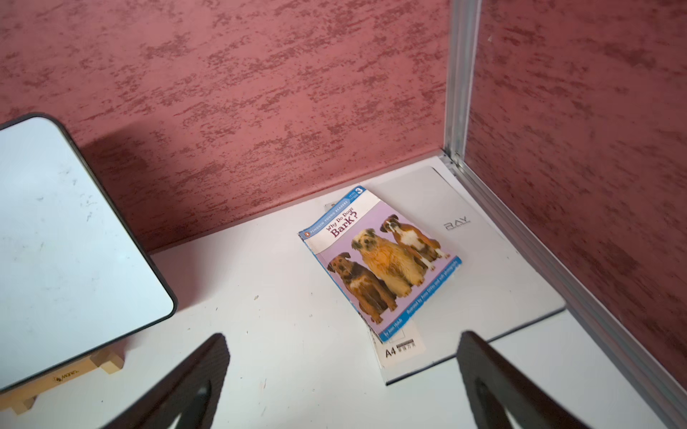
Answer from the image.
hand lateral shift for the dog book (mm; count right as positive):
59
hand lateral shift for the grey folder (mm; count right as positive):
212
